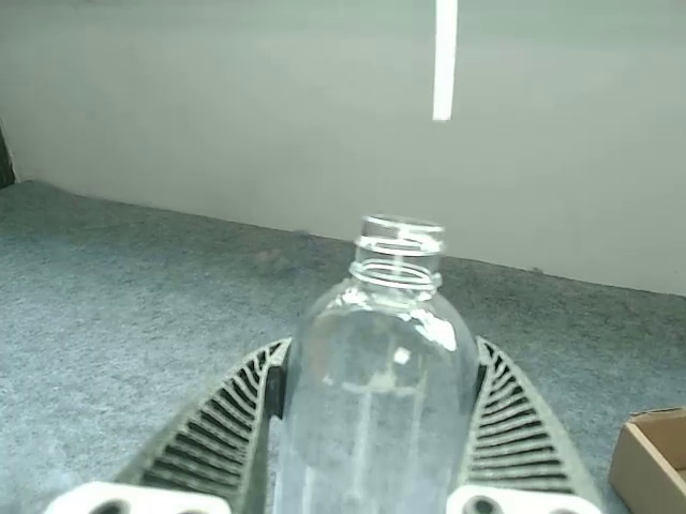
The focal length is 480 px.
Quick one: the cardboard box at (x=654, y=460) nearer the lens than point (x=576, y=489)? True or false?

False.

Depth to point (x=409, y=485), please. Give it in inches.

4.5 inches.

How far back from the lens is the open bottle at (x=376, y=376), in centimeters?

11.3 centimeters.

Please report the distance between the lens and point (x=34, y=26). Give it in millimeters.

567 millimeters.

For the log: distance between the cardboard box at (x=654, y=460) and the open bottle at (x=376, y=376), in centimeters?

18.1 centimeters.

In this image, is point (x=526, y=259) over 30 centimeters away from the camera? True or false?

True.

